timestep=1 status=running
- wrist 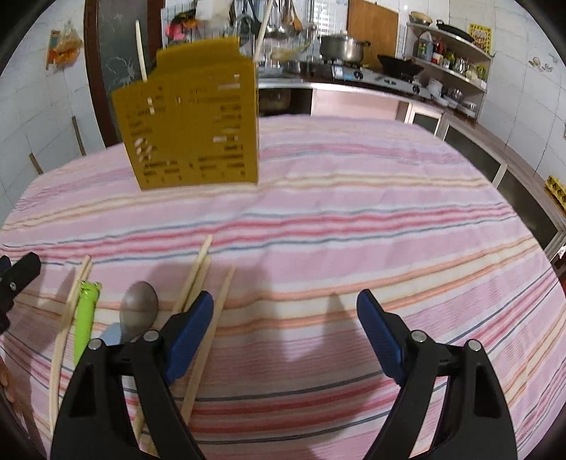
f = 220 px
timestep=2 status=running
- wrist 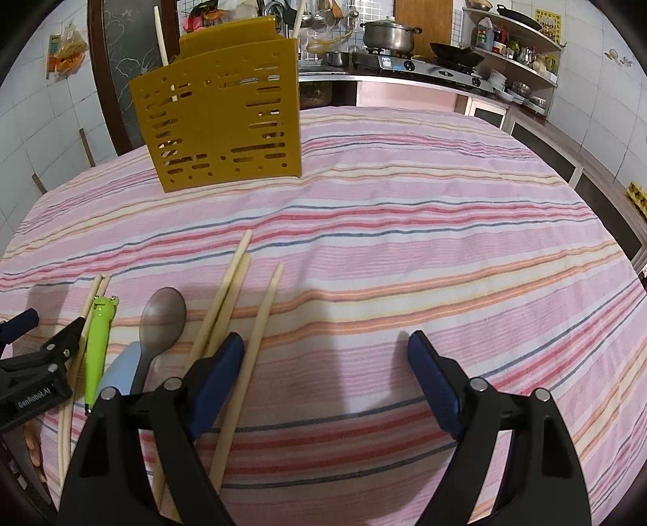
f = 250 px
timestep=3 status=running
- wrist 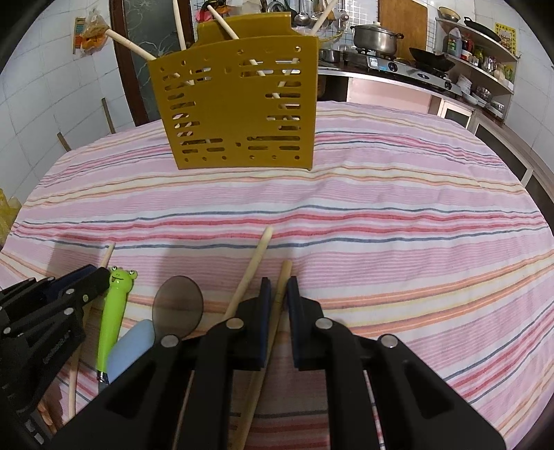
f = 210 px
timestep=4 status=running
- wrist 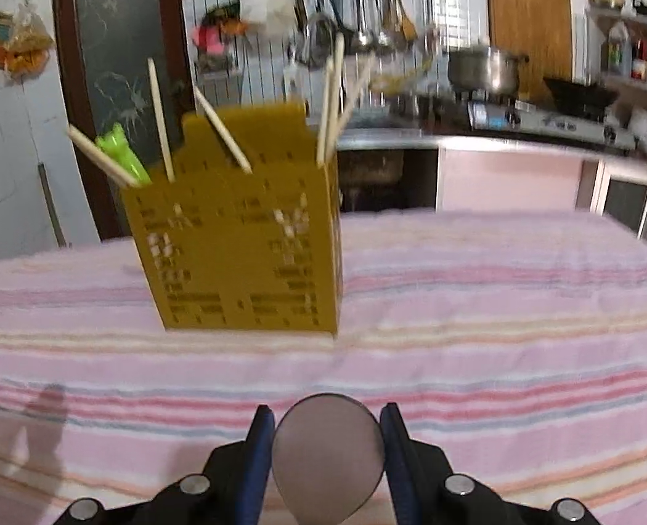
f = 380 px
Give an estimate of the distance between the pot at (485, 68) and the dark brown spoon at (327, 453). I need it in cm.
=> approx 123.6 centimeters
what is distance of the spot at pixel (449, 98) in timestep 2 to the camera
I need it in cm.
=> That's 90.6 centimeters.
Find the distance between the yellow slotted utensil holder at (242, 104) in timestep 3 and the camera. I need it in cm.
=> It's 16.2 centimeters away.
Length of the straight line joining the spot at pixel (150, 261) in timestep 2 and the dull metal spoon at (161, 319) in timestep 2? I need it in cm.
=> Straight line: 5.8 centimeters.
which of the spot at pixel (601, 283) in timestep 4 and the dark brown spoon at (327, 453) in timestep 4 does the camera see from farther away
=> That would be the spot at pixel (601, 283) in timestep 4.
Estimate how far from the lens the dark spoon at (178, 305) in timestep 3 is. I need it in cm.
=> I'd estimate 11.4 centimeters.
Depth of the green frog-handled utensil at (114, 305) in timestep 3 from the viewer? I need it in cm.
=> Approximately 11.0 centimeters.
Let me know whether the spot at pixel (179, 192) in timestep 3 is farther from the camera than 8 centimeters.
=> Yep
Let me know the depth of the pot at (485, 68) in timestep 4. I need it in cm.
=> Approximately 100.8 centimeters.
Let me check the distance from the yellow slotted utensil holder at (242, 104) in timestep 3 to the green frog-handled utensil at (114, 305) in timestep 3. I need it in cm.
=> Looks like 18.9 centimeters.
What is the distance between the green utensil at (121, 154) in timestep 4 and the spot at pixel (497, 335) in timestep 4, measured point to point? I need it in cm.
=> 30.5 centimeters or so.
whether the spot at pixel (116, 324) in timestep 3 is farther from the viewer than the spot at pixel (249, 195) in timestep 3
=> Nope
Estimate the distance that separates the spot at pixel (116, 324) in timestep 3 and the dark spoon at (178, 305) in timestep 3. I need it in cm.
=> The distance is about 5.5 centimeters.
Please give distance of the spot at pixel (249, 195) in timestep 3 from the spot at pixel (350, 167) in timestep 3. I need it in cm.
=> The distance is about 10.4 centimeters.
